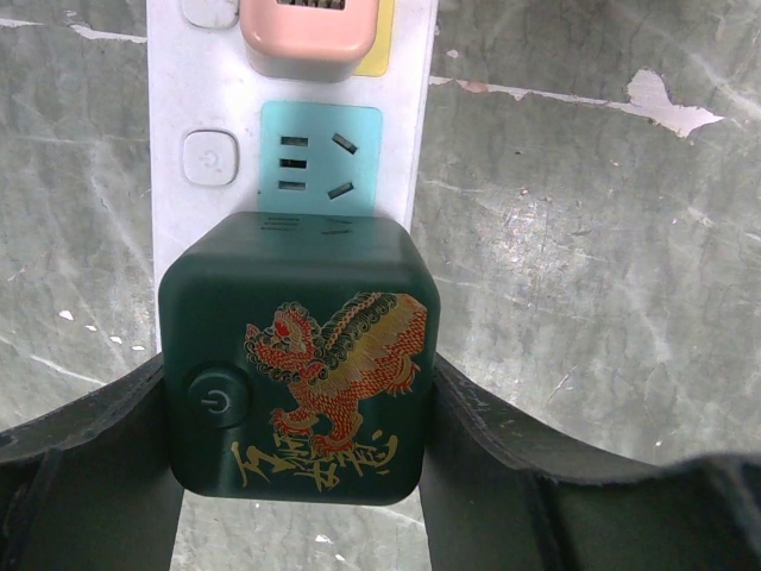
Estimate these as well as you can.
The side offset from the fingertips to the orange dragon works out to 1 cm right.
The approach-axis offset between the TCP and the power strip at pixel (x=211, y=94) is 5 cm.
